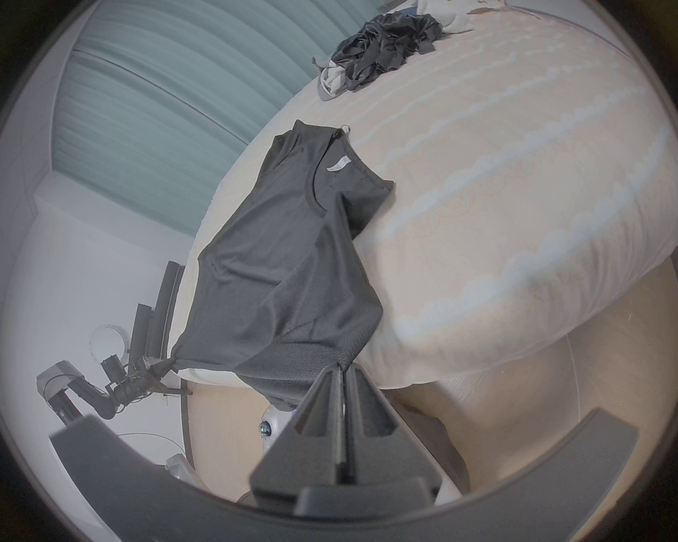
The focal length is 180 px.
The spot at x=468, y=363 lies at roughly 3.8 inches from the camera.
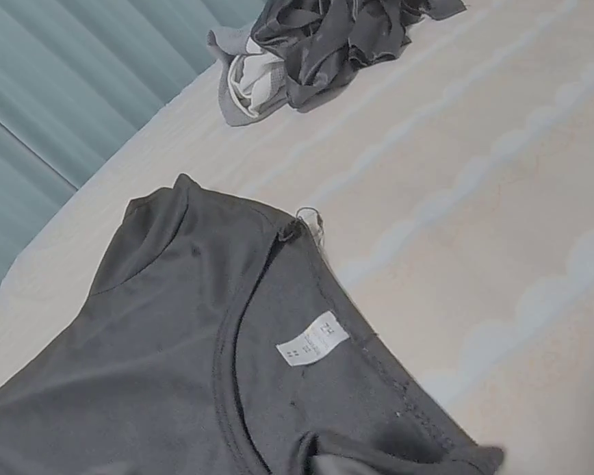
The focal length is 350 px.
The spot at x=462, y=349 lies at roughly 5.2 inches from the camera.
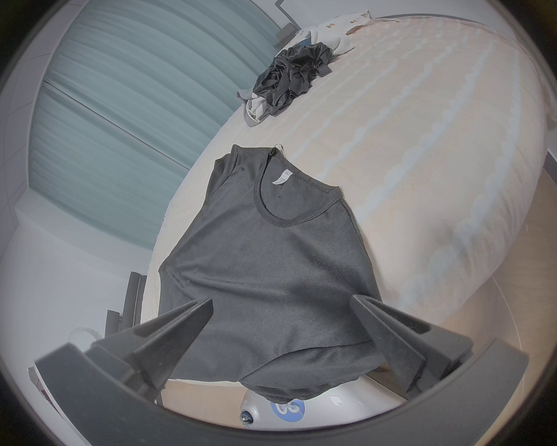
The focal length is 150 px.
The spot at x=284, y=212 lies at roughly 7.9 inches from the camera.
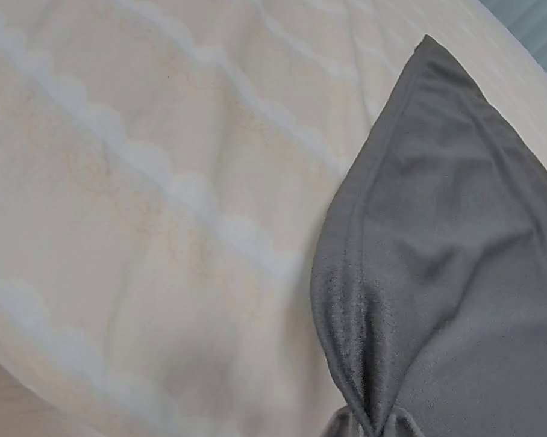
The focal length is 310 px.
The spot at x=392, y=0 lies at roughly 14.5 inches from the camera.
